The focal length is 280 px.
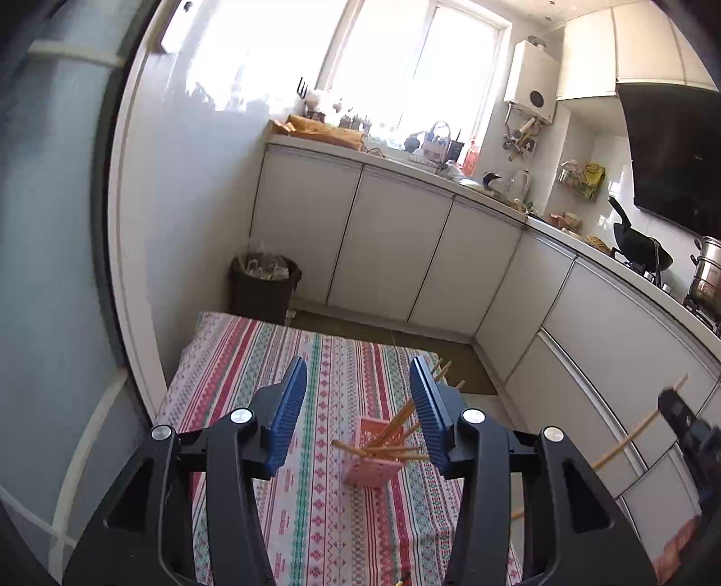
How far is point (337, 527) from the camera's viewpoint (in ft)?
0.943

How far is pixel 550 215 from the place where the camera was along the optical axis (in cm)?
129.9

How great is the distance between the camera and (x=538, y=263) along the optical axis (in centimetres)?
100.8

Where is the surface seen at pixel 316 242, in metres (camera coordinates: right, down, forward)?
(-0.183, -0.217, 1.140)

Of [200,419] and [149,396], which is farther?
[200,419]

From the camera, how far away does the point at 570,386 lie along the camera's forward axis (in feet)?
2.302

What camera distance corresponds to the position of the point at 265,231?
1107 millimetres

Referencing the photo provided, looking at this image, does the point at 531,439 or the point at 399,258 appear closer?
the point at 531,439

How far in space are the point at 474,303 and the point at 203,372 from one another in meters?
1.224

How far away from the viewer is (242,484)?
51 mm

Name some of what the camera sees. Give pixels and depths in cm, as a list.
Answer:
- pink holder [372,469]: 33.2 cm
- striped tablecloth [253,361]: 52.9 cm

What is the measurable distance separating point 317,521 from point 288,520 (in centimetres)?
4.1

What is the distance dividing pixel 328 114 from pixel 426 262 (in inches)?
41.41

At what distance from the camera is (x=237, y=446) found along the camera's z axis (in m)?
0.063

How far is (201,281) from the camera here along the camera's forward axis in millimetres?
710

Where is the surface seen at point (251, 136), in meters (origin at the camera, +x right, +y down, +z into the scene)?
(-0.360, -0.524, 0.761)

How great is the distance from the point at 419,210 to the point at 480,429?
111.6 centimetres
